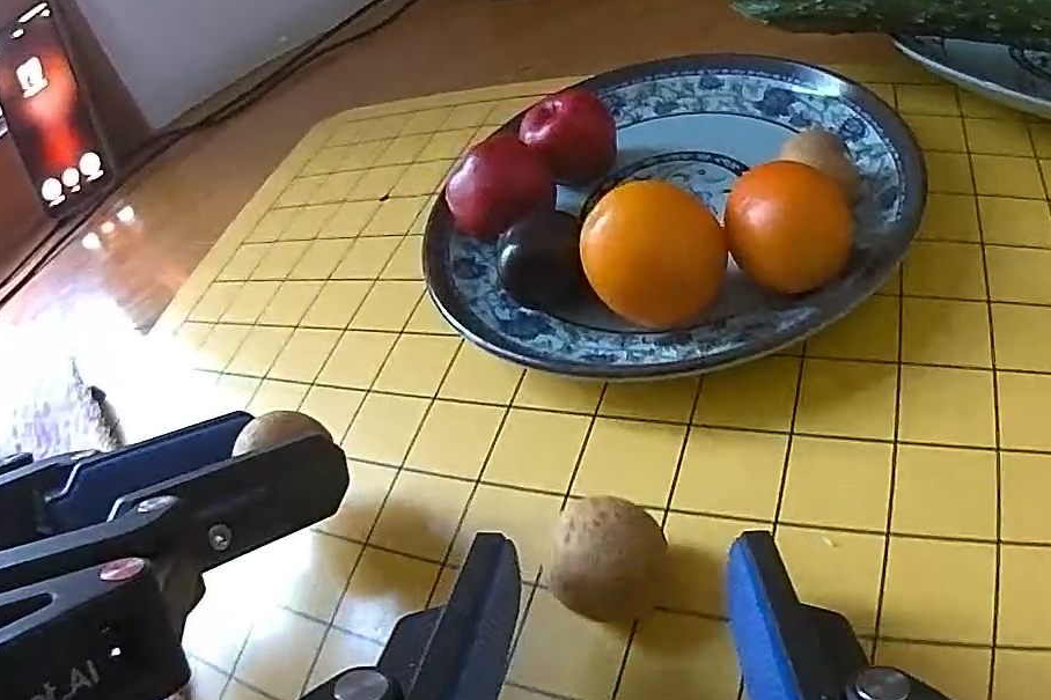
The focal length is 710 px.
object width the small brown fruit at pixel (609, 550) (m): 0.021
camera depth of the blue-patterned fruit plate at pixel (698, 122) (m): 0.236
